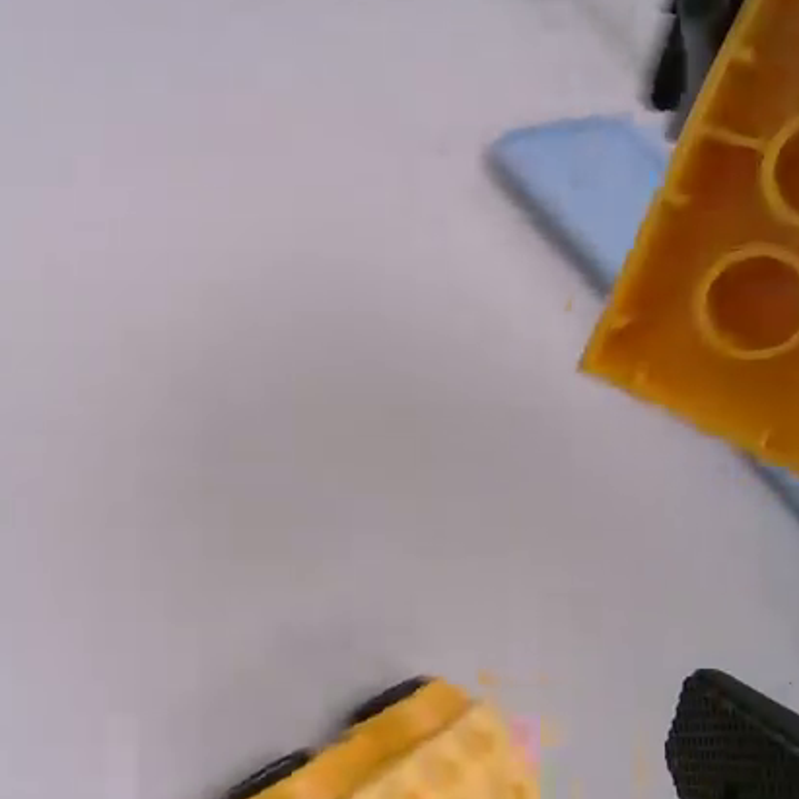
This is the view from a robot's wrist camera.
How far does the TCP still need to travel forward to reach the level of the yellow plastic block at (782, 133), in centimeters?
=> 5.7 cm
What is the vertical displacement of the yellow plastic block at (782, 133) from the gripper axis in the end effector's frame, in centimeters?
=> up: 6.4 cm
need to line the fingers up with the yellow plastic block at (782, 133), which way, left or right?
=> right
